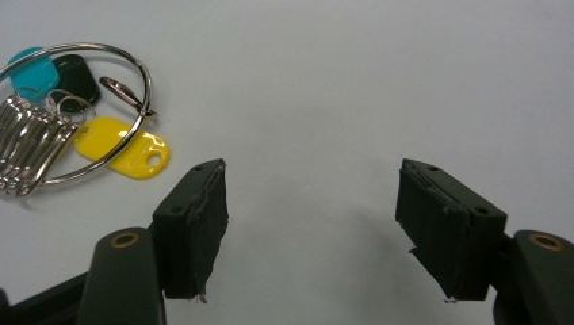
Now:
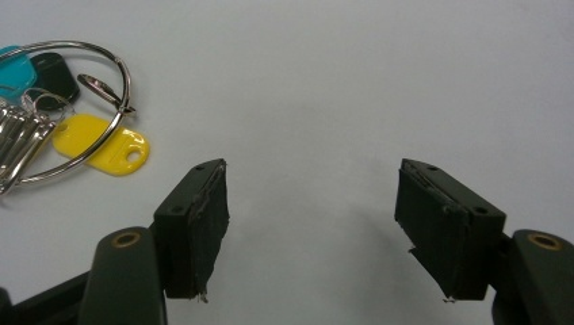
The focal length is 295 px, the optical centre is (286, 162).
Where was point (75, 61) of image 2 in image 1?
[96, 63]
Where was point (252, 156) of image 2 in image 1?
[273, 162]
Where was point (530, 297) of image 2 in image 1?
on the gripper
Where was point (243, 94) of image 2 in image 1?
[263, 99]
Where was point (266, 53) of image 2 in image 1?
[285, 58]
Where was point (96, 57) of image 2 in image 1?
[118, 60]
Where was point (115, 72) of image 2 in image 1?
[136, 75]
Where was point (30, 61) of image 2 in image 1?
[53, 63]
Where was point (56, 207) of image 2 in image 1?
[77, 210]
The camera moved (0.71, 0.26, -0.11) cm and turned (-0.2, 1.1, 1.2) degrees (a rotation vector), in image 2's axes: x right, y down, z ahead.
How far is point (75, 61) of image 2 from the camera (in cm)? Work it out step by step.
Same point in image 1: (96, 63)
Lens distortion: small
With the camera's turn undone = (96, 63) rotated by (0.2, -1.1, -1.2) degrees = (86, 65)
Shift in x = 86 - 75 = 11 px
Pixels from centre = 86 - 286 = -200 px
Depth = (focal length * move right - pixels from centre * move ahead) / shift = (295 * 0.71 - (-200) * (-0.11)) / 11 = (209.45 - 22) / 11 = 187.45 / 11 = 17.0 cm
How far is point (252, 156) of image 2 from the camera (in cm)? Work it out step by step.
Same point in image 1: (273, 162)
Lens distortion: small
With the camera's turn undone = (273, 162) rotated by (0.2, -1.1, -1.2) degrees = (267, 161)
Shift in x = 267 - 252 = 15 px
Pixels from centre = 267 - 286 = -19 px
Depth = (focal length * move right - pixels from centre * move ahead) / shift = (295 * 0.71 - (-19) * (-0.11)) / 15 = (209.45 - 2.09) / 15 = 207.36 / 15 = 13.8 cm
